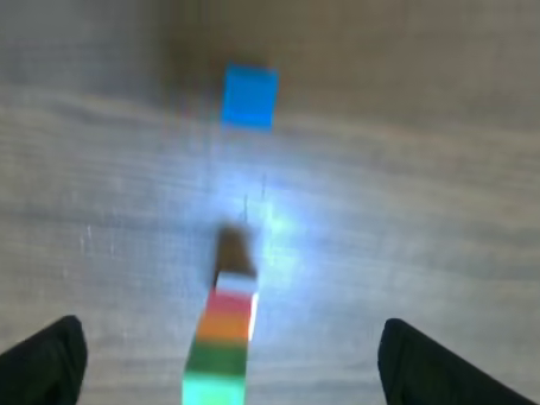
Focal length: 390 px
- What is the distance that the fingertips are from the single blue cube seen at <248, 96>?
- Around 136 mm
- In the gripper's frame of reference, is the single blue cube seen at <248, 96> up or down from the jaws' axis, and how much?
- Up by 34 mm
